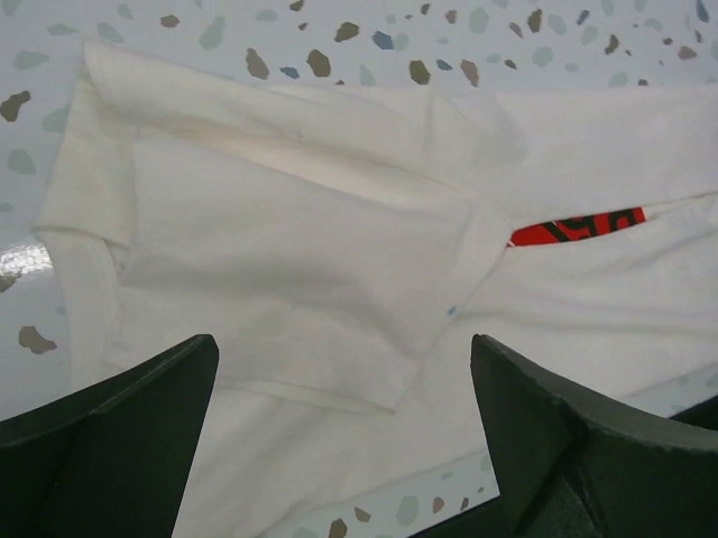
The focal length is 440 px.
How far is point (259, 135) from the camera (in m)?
0.274
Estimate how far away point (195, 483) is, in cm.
25.7
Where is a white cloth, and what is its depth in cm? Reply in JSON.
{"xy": [322, 229], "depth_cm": 28.0}
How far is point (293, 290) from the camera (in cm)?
27.5
